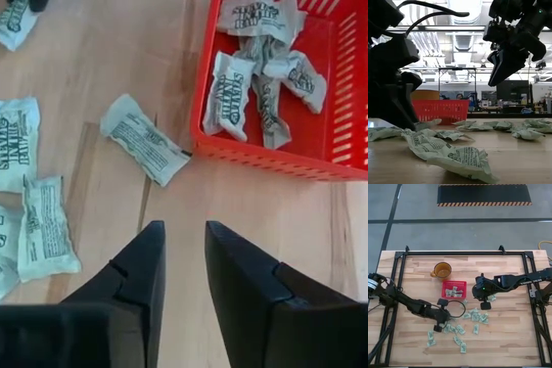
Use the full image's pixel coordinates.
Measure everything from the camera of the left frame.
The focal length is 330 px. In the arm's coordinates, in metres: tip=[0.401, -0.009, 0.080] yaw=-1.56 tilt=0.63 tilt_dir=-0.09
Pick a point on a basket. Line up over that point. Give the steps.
Basket: pixel (296, 162)
Spot straight below the gripper: (166, 254)
Offset right in the image ≈ 0.057 m
Offset up in the image ≈ 0.040 m
Image right, in the arm's axes = (cos(yaw), sin(yaw)) = (cos(-1.56), sin(-1.56)) = (0.011, -1.000)
Image up, in the arm's axes = (-sin(yaw), cos(yaw)) = (1.000, 0.011)
Move = offset right * image right + offset up * image up = 0.057 * (0.011, -1.000) + 0.040 * (1.000, 0.011) = (0.041, -0.057) m
New position = tip + move = (0.401, -0.009) + (0.041, -0.057) = (0.442, -0.066) m
Length of the move = sqrt(0.041^2 + (-0.057)^2) = 0.070 m
Already lined up (within 0.02 m)? 0.070 >= 0.02, so no
